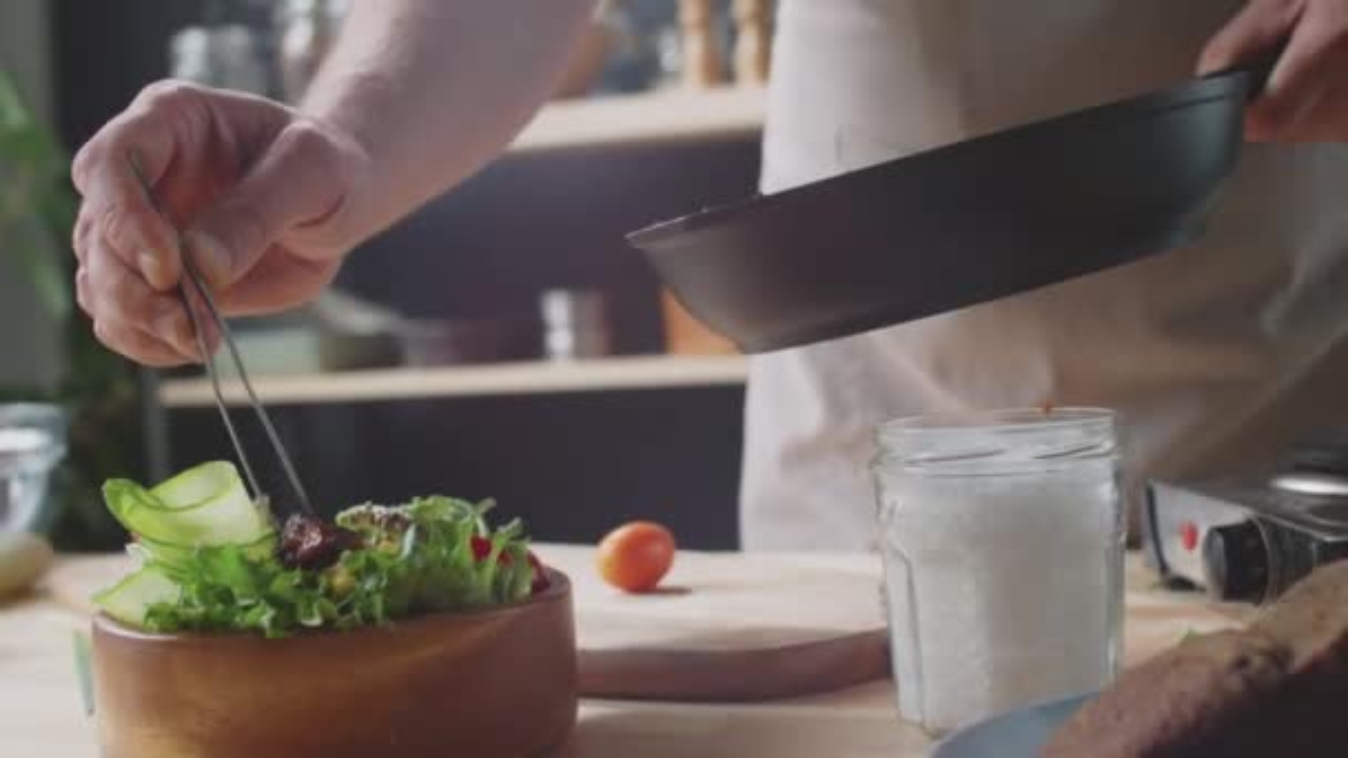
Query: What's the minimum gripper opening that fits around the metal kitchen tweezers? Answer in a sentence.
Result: The real-world width of the metal kitchen tweezers is close to 1.5cm.
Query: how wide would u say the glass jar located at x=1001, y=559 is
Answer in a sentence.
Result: To grasp the glass jar located at x=1001, y=559, the gripper must open about 8.7cm.
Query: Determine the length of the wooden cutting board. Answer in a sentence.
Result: The span of the wooden cutting board along its longest direction is 35.2cm.
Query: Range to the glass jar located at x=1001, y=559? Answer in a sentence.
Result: The glass jar located at x=1001, y=559 lies at roughly 89.9cm from the camera.
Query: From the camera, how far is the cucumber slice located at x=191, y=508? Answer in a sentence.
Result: Measured from the camera, the cucumber slice located at x=191, y=508 is 89.3cm away.
